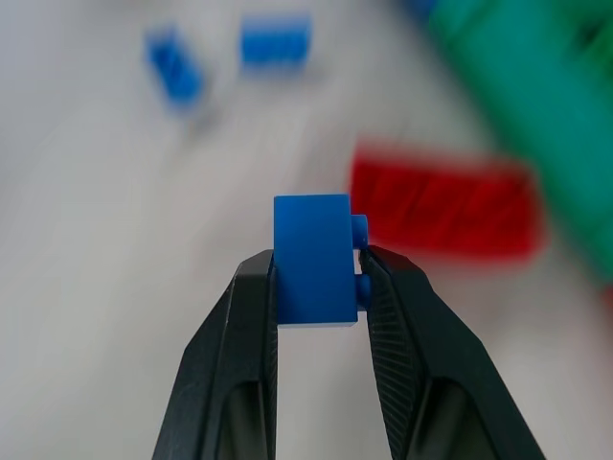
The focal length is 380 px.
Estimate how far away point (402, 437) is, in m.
0.068
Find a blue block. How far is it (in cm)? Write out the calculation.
Position in the image: (312, 259)
Endpoints: (319, 194), (322, 324)
Apparent span = √((322 - 319)² + (324 - 194)²) = 130 px
True span ≈ 3.1 cm
Depth = focal length · true span / apparent span = 380 · 3.1 / 130 = 9.1 cm
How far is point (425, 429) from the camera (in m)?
0.063
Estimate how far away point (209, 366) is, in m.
0.062
